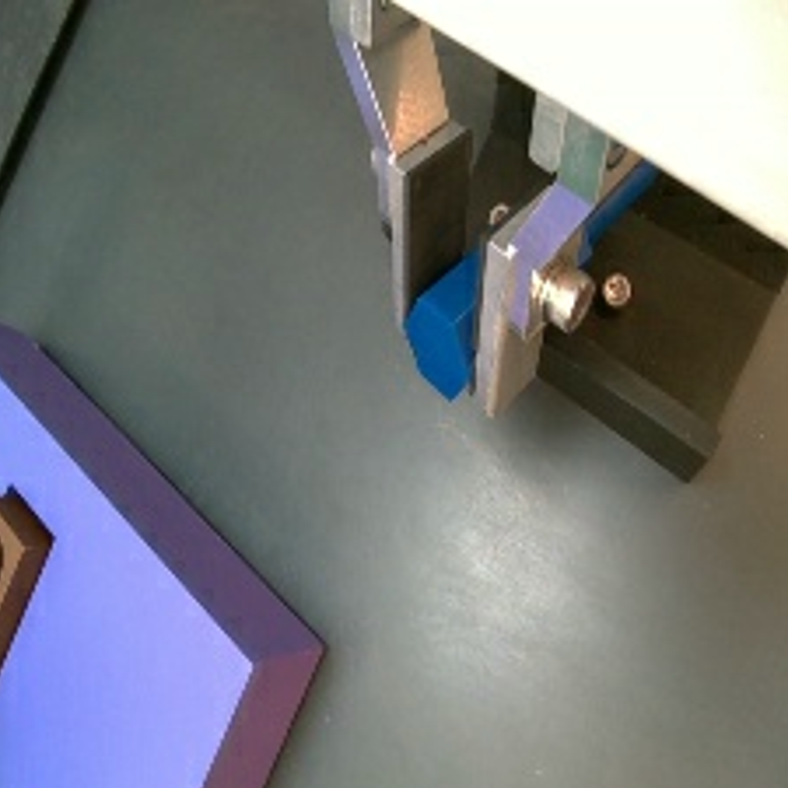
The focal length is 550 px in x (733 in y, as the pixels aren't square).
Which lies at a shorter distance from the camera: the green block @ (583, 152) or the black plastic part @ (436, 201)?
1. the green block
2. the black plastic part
1
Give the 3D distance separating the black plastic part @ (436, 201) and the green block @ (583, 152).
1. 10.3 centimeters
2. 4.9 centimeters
2
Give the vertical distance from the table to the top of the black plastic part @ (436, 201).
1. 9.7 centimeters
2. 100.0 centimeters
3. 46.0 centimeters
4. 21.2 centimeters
1
